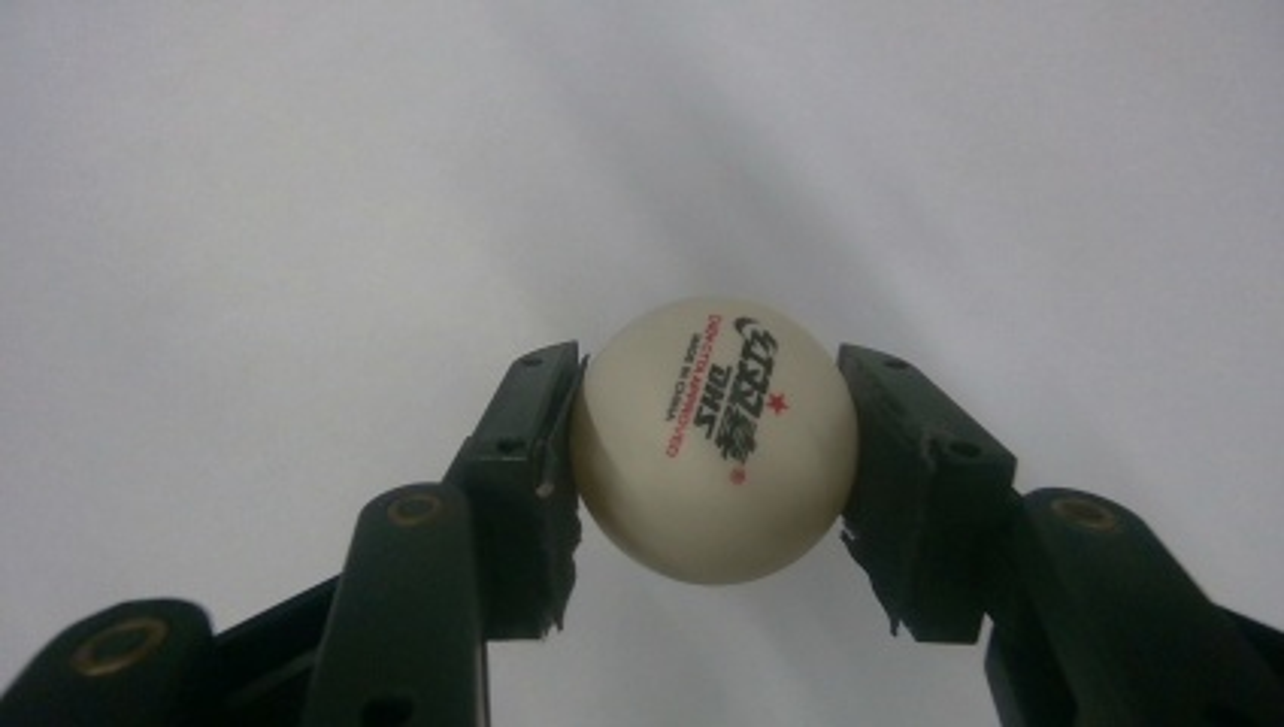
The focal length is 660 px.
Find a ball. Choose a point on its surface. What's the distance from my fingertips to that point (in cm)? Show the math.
Where the fingertips would meet: at (692, 401), depth ≈ 11.2 cm
Ball: at (716, 410), depth ≈ 8.2 cm
Forward = object depth - fingertip depth = 8.2 - 11.2 = -3.0 cm
Right of the fingertips ≈ 0.1 cm
Down from the fingertips ≈ -0.1 cm
Total distance = √(forward² + right² + down²) = √((-3.0)² + 0.1² + (-0.1)²) = 3.0 cm
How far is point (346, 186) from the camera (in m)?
0.206
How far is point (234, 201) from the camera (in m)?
0.202
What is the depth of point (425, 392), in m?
0.200
